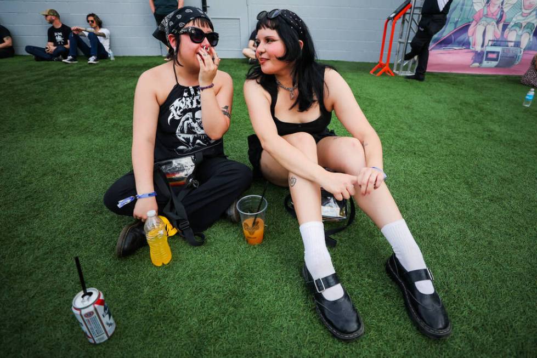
Let me know the depth of the young woman wearing sunglasses near (312, 149). Use mm. Roughly is fine. Write numbers in words.
one thousand one hundred fifty-five millimetres
What distance separates the black fanny pack near (174, 180) from the camera (mm)? Roughly is fine. Write numbers in words.
one thousand two hundred eighty-three millimetres
What's the 3D distance the black bandana headband near (177, 22) to the surface at (488, 212) (mm)? Roughly is fine. Write numbers in words.
one thousand three hundred fifty-one millimetres
Checking: how far is the orange juice bottle near (157, 239) from my camera right now (mm)? Roughly is fine. Write numbers in words.
one thousand sixty-one millimetres
I'm wondering how far the orange juice bottle near (157, 239) is from the black fanny pack near (174, 180). Use mm. Roughly is fine. Write numbers in words.
two hundred eighty-seven millimetres
Looking at this photo, would you say the black bandana headband near (177, 22) is nearer to the camera than the white crew sock near (318, 256)?
no
the surface at (372, 145) or the black mary jane loafer near (419, 301) nearer to camera
the black mary jane loafer near (419, 301)
camera to the surface at (488, 212) distance pls
Use mm. Roughly is fine. Write numbers in words.
one thousand three hundred sixty-two millimetres
